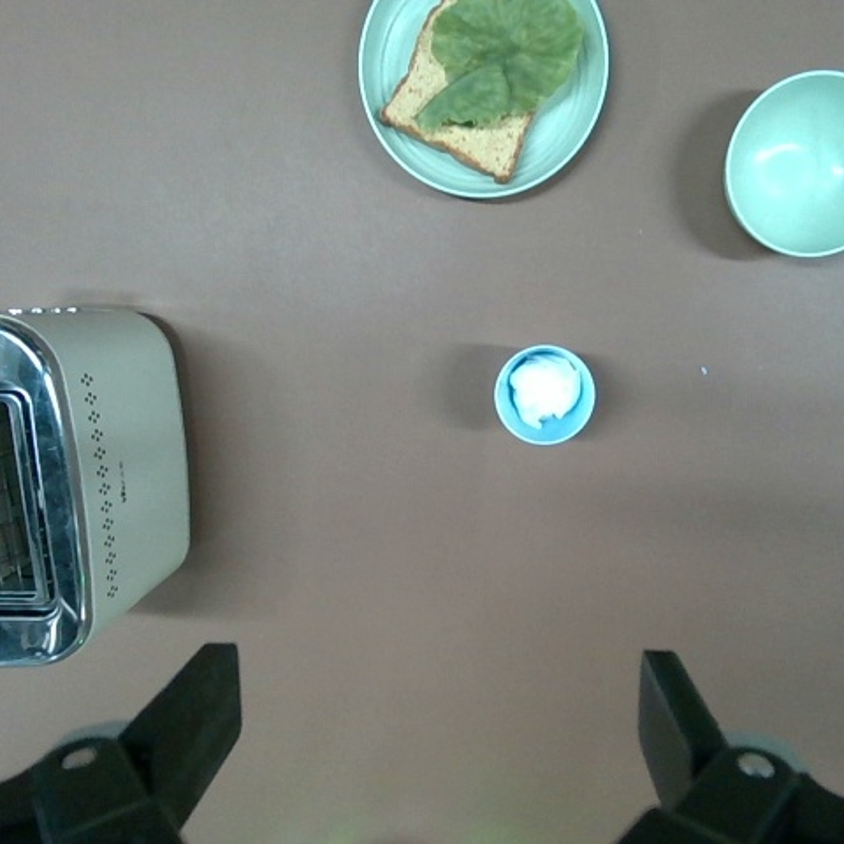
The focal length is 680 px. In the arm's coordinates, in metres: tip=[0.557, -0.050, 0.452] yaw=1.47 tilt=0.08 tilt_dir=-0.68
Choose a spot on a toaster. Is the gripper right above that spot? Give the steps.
Toaster: pixel (50, 405)
Where the gripper would land: (493, 421)
Offset right in the picture ≈ -0.288 m
Offset up in the picture ≈ 0.041 m
Picture right, in the arm's axes = (cos(yaw), sin(yaw)) = (cos(1.47), sin(1.47)) = (0.101, 0.995)
Picture up, in the arm's axes = (-sin(yaw), cos(yaw)) = (-0.995, 0.101)
Move = offset right * picture right + offset up * picture up = -0.288 * (0.101, 0.995) + 0.041 * (-0.995, 0.101) = (-0.070, -0.282) m
New position = tip + move = (0.557, -0.050) + (-0.070, -0.282) = (0.487, -0.332) m
Distance to move = sqrt((-0.070)^2 + (-0.282)^2) = 0.291 m
Lined up (within 0.02 m)? 0.291 >= 0.02, so no
